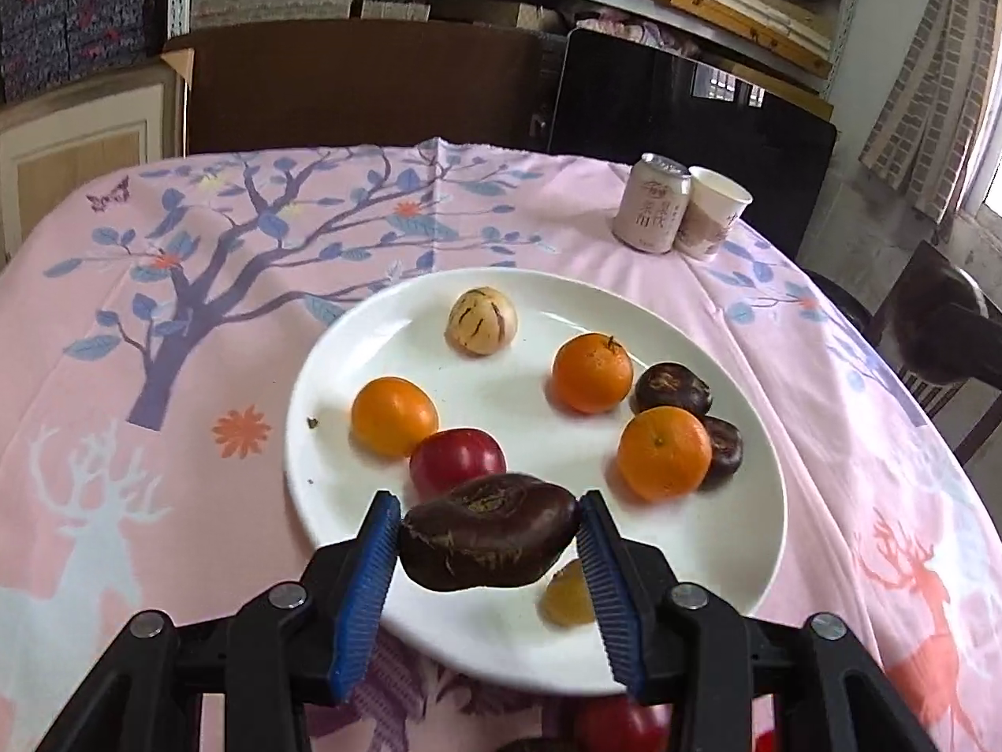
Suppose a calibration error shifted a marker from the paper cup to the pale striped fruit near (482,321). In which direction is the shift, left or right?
Left.
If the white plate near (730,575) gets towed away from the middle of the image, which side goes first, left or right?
Right.
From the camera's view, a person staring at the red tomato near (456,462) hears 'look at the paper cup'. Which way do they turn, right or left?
Right.
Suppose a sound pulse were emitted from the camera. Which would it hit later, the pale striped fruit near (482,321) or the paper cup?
The paper cup.
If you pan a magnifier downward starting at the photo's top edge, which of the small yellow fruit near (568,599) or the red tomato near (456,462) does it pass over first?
The red tomato.
